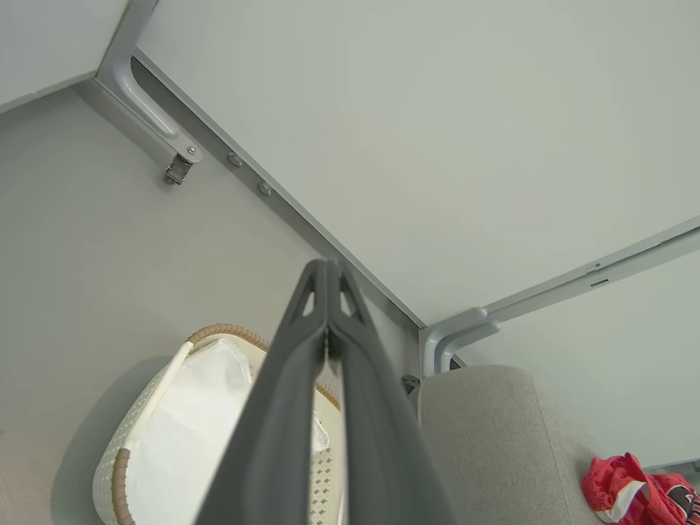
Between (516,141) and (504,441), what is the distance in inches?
19.92

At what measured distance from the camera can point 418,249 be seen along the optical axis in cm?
82.5

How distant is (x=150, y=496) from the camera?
1.140ft

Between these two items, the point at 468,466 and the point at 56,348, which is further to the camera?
the point at 468,466

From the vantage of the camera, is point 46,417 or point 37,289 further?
point 37,289

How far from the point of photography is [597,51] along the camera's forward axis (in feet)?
1.786

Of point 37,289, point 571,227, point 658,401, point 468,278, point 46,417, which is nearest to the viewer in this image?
point 46,417

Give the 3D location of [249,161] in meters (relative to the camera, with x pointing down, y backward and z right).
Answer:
(-0.216, -0.730, -0.213)

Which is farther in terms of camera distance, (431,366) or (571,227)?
(431,366)

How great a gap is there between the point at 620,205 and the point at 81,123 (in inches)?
38.87

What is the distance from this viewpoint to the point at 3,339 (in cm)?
35.8

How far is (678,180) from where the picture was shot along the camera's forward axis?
65.9cm

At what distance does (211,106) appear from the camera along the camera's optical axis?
0.660m

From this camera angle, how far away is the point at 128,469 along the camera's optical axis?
0.332 m

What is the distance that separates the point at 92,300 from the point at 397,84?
58.3cm

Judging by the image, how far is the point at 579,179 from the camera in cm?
68.0

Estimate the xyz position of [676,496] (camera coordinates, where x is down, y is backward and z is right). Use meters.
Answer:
(0.324, -0.506, 0.450)

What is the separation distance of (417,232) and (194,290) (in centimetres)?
47.9

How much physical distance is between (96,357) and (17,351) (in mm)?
85

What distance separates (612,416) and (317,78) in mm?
1285

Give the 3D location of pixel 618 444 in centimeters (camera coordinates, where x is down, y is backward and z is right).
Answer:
(59.9, -122.4, 88.3)

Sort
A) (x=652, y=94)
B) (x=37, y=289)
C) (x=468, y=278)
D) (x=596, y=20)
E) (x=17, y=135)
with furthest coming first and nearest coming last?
(x=468, y=278), (x=652, y=94), (x=596, y=20), (x=17, y=135), (x=37, y=289)

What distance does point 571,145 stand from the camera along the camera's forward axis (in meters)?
0.641
